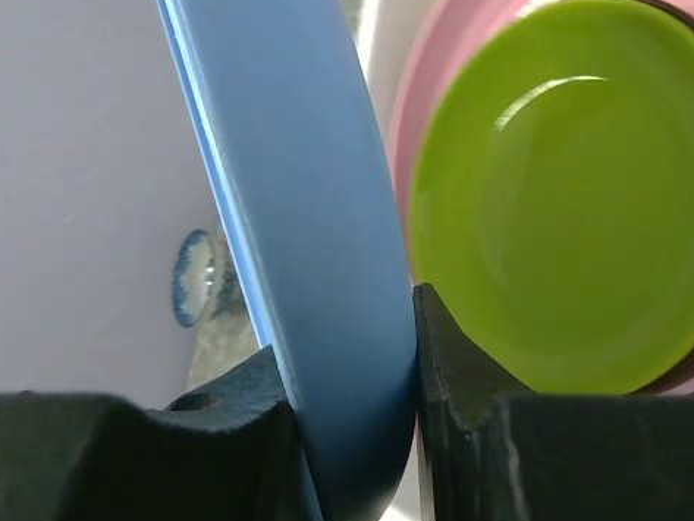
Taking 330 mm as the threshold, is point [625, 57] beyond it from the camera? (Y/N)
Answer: N
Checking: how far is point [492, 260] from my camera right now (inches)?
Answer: Roughly 9.9 in.
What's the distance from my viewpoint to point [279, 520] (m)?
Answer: Looks like 0.068 m.
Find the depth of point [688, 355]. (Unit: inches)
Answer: It's roughly 6.4 in from the lens.
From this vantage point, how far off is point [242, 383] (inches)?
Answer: About 3.3 in.
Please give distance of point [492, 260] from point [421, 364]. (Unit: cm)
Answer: Best guess: 16.3 cm.
